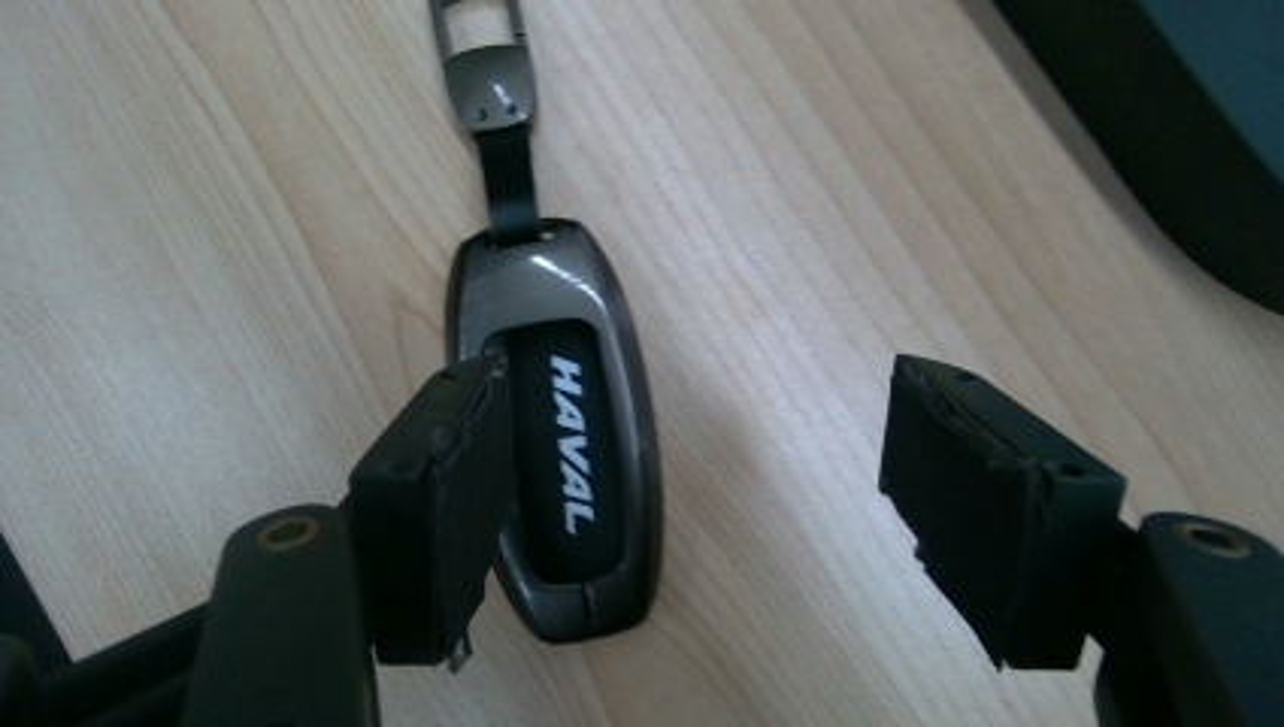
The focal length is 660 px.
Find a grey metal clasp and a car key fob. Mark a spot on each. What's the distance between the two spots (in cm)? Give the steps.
Grey metal clasp: at (492, 68), depth ≈ 15.0 cm
Car key fob: at (537, 310), depth ≈ 13.7 cm
Gap across the image ≈ 5.8 cm
Depth gap = 15.0 - 13.7 = 1.3 cm
Straight-line distance = √(gap across the image² + depth gap²) = √(5.8² + 1.3²) = 5.9 cm
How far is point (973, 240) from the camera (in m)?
0.160
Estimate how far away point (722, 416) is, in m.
0.154
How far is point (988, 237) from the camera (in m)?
0.161
